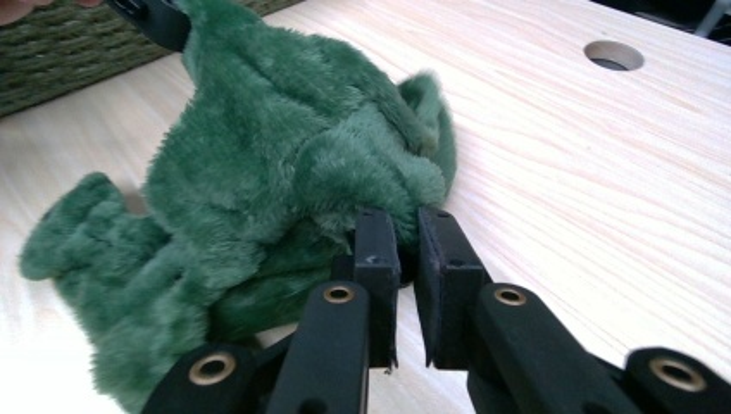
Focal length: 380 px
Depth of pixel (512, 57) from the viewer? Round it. 13 inches
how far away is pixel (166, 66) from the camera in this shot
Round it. 13 inches
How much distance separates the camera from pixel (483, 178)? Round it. 10 inches
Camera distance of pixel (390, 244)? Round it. 3 inches
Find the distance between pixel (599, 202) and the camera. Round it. 9 inches
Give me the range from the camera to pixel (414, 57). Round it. 13 inches
